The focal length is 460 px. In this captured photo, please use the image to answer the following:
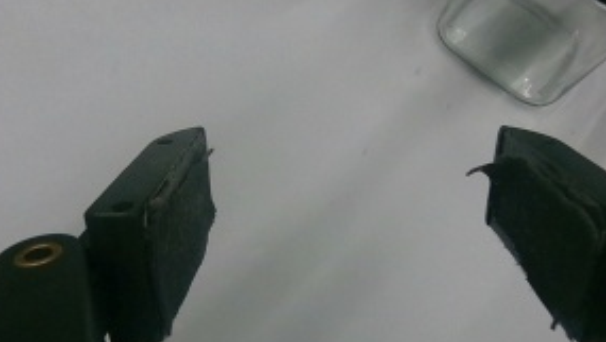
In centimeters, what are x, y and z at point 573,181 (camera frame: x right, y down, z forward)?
(4.7, 0.2, 7.8)

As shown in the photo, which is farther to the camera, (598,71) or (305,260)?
(598,71)

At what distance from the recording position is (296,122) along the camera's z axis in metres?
0.202

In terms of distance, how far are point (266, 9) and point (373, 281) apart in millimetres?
138

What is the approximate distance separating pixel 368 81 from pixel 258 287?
0.357ft

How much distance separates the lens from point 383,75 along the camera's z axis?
221mm

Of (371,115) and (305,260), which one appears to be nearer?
(305,260)

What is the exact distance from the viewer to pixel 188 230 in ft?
0.292

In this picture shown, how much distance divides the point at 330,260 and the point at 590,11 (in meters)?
0.143

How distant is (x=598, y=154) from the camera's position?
22.3cm

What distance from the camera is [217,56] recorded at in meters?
0.210

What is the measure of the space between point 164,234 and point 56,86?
14.3 cm

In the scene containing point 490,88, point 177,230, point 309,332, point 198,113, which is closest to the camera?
point 177,230

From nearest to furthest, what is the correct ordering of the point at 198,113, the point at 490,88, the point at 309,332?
1. the point at 309,332
2. the point at 198,113
3. the point at 490,88

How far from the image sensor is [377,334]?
17.0cm

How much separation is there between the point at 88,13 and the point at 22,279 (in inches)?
6.83

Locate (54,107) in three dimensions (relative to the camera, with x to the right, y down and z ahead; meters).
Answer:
(-0.099, -0.025, 0.186)

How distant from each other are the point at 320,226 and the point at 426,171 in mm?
56

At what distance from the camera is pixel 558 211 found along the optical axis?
7.8 centimetres

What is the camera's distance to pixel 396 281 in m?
0.180

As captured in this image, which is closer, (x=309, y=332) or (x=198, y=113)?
(x=309, y=332)

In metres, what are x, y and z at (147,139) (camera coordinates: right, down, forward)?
(-0.062, -0.013, 0.187)

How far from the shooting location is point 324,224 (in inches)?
7.28
